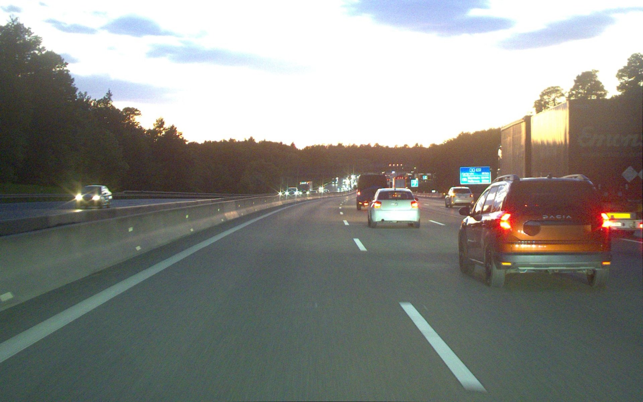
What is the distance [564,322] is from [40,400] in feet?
22.4

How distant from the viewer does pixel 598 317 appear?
13.4 meters

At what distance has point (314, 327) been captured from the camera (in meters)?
12.5

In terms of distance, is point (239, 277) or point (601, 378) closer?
point (601, 378)

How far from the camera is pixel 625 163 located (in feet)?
103

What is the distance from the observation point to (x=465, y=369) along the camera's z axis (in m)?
9.61

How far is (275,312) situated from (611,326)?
392 centimetres

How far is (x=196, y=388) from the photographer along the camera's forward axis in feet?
28.4

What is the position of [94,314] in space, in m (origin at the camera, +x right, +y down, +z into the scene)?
(-2.63, 1.36, 13.39)

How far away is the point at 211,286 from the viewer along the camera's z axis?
17231mm

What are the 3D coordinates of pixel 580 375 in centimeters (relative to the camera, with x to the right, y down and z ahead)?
(212, 144, 929)

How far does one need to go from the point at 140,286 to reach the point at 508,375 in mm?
8731

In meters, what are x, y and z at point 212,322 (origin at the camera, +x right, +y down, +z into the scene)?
(-1.18, 1.37, 12.63)

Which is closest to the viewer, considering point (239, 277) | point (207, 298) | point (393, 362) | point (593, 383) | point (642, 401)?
point (642, 401)

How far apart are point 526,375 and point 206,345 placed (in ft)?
10.4

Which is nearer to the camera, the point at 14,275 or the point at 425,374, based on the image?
the point at 425,374

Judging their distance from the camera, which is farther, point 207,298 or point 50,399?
point 207,298

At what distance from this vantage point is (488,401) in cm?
820

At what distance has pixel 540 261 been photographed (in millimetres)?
14823

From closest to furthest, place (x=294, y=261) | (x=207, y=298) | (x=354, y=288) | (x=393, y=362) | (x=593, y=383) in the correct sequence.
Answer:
(x=593, y=383), (x=393, y=362), (x=207, y=298), (x=354, y=288), (x=294, y=261)

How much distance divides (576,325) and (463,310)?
187 centimetres

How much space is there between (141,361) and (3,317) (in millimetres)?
3674

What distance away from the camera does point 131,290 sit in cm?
1634
